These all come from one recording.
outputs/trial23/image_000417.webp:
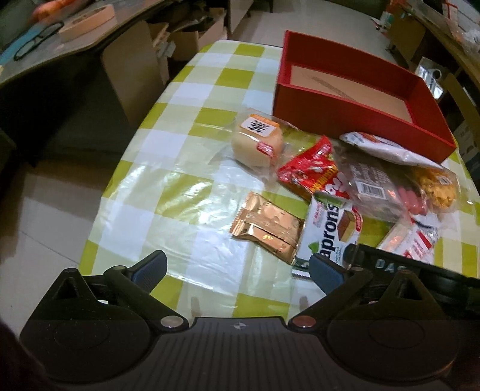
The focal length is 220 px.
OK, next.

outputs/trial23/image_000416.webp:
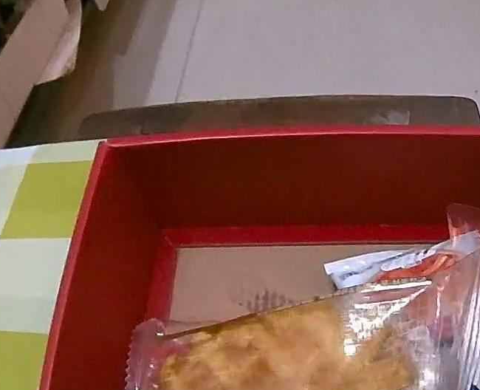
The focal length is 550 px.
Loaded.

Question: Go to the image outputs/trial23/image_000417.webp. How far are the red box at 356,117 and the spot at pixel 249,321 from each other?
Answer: 0.266 m

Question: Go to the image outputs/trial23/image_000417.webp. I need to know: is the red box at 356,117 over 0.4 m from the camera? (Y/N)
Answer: N

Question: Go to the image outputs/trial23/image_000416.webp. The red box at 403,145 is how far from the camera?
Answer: 0.214 m

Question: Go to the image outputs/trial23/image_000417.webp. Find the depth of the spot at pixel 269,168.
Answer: 0.239 m

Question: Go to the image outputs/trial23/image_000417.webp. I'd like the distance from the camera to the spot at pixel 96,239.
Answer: 0.223 m

